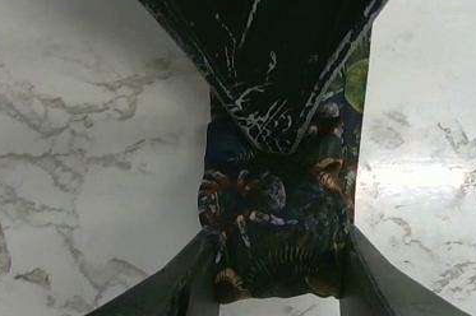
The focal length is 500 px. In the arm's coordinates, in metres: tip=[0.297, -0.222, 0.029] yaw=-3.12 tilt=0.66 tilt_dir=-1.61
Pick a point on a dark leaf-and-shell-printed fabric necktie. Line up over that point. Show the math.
Dark leaf-and-shell-printed fabric necktie: at (276, 214)
Where the gripper would land: (280, 237)
Offset right in the picture ≈ -0.002 m
Offset up in the picture ≈ 0.012 m
Picture right, in the arm's axes = (cos(yaw), sin(yaw)) = (cos(-3.12), sin(-3.12)) = (-1.000, -0.022)
Picture up, in the arm's axes = (-sin(yaw), cos(yaw)) = (0.022, -1.000)
Move = offset right × picture right + offset up × picture up = -0.002 × (-1.000, -0.022) + 0.012 × (0.022, -1.000) = (0.002, -0.012) m
Goal = tip + move = (0.297, -0.222) + (0.002, -0.012) = (0.299, -0.234) m
Length of the move = √(0.002² + (-0.012)²) = 0.012 m
Lined up already (within 0.02 m)? 0.012 < 0.02, so yes
